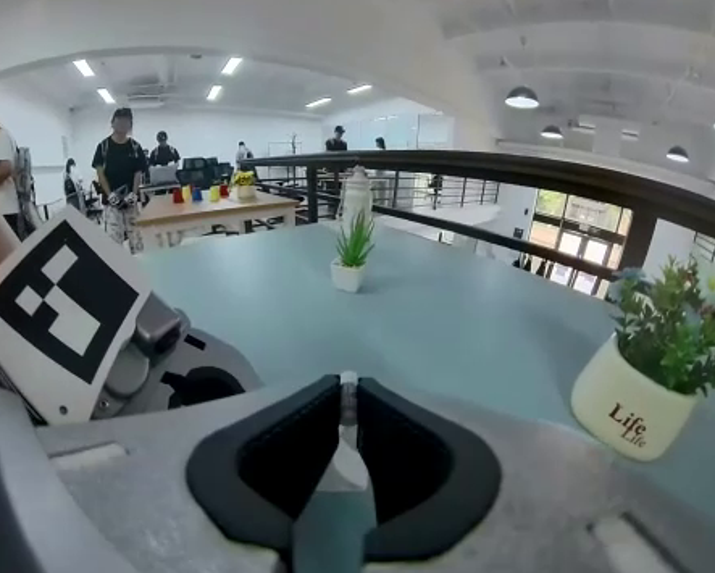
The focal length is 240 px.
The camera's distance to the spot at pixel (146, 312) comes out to 103 mm.
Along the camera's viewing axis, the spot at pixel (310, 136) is 5107 mm out.
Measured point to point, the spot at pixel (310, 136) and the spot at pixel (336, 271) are 5991 mm apart.
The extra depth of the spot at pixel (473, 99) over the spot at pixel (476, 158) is 3329 mm.
